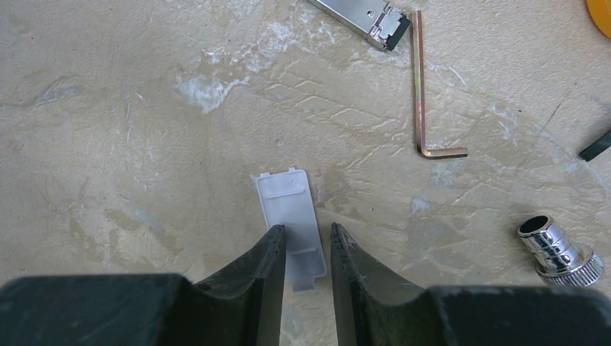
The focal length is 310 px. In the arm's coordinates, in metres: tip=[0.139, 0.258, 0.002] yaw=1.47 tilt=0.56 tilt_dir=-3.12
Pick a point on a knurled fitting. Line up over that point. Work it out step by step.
Knurled fitting: pixel (569, 266)
Going straight down, the gripper lands at: (308, 229)
Error right in the image: about 0.111 m
Error up in the image: about -0.006 m
Image right, in the arm's axes = (cos(yaw), sin(yaw)) = (cos(1.47), sin(1.47)) = (0.101, 0.995)
Image up, in the arm's axes = (-sin(yaw), cos(yaw)) = (-0.995, 0.101)
Move = error right * image right + error up * image up = 0.111 * (0.101, 0.995) + (-0.006) * (-0.995, 0.101) = (0.017, 0.110) m
Goal = tip + move = (0.139, 0.258) + (0.017, 0.110) = (0.156, 0.368) m
Length of the move = sqrt(0.017^2 + 0.110^2) = 0.111 m
Already lined up (within 0.02 m)? 0.111 >= 0.02, so no
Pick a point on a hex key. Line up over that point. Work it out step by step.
Hex key: pixel (448, 153)
Going straight down, the gripper lands at: (308, 229)
Error right in the image: about 0.061 m
Error up in the image: about 0.038 m
Image right, in the arm's axes = (cos(yaw), sin(yaw)) = (cos(1.47), sin(1.47)) = (0.101, 0.995)
Image up, in the arm's axes = (-sin(yaw), cos(yaw)) = (-0.995, 0.101)
Move = error right * image right + error up * image up = 0.061 * (0.101, 0.995) + 0.038 * (-0.995, 0.101) = (-0.032, 0.065) m
Goal = tip + move = (0.139, 0.258) + (-0.032, 0.065) = (0.107, 0.323) m
Length of the move = sqrt((-0.032)^2 + 0.065^2) = 0.072 m
Already lined up (within 0.02 m)? 0.072 >= 0.02, so no
